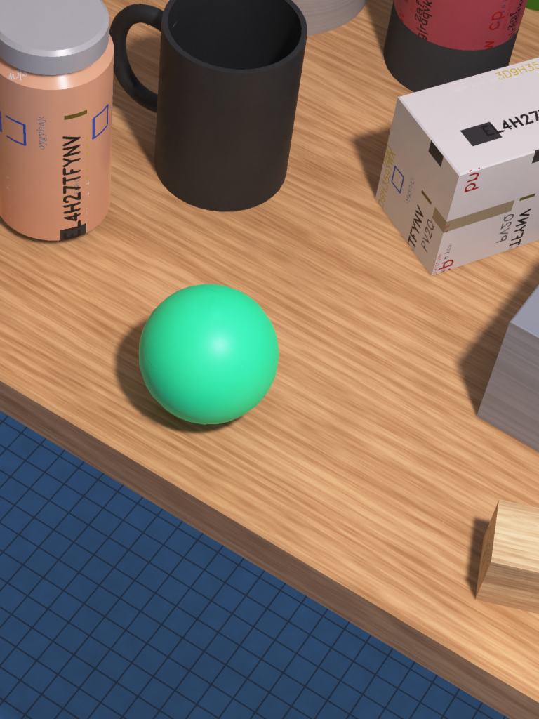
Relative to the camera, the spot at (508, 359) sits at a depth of 70.9 cm.
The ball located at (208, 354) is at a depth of 68.2 cm.
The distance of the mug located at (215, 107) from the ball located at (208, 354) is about 14.8 cm.
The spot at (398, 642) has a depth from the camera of 69.1 cm.
